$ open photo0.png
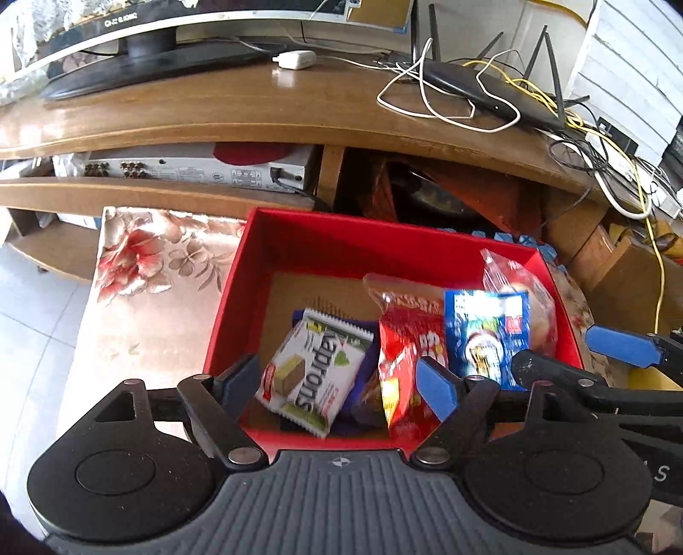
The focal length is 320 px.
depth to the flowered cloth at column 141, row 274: 276mm
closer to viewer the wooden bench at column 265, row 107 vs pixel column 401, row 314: pixel column 401, row 314
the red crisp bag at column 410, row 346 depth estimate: 205mm
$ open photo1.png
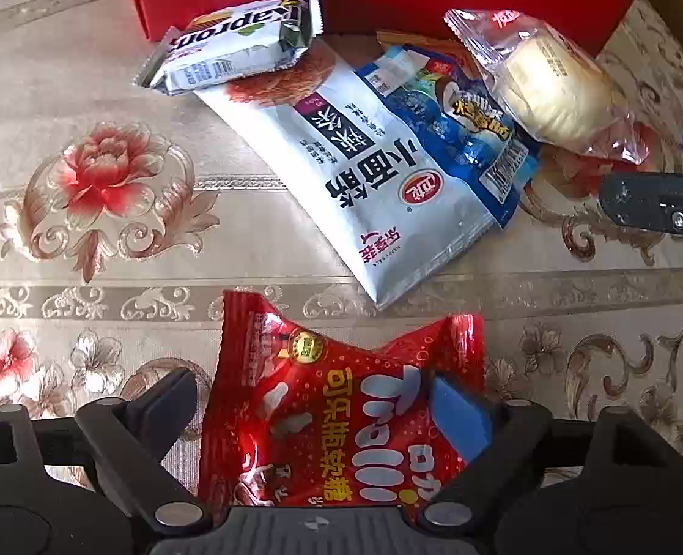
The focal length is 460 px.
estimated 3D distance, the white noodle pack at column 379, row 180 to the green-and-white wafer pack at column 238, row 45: 81mm
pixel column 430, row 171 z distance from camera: 184mm
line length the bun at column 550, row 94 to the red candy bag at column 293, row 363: 163mm
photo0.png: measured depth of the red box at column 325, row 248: 286mm
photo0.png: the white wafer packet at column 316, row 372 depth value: 216mm
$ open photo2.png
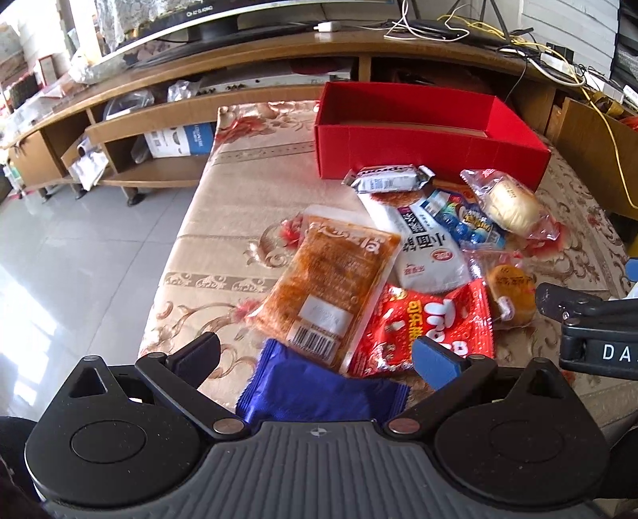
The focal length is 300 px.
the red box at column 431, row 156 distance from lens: 291mm
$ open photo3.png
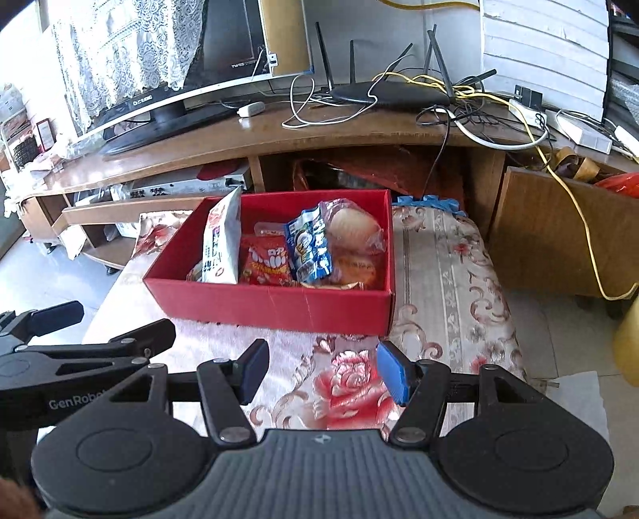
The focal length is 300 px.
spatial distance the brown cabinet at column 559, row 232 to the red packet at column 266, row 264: 459mm
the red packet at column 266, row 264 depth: 346mm
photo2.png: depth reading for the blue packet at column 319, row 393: 177mm
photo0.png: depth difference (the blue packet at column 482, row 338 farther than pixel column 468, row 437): 148mm
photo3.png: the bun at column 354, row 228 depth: 350mm
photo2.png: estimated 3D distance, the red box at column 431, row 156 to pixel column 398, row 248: 136mm
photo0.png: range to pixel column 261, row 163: 311mm
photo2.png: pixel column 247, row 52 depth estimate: 389mm
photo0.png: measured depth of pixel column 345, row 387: 213mm
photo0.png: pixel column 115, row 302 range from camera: 251mm
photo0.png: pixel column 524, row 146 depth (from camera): 305mm
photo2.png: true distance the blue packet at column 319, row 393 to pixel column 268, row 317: 66mm
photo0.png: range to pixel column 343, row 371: 220mm
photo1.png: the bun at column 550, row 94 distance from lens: 182mm
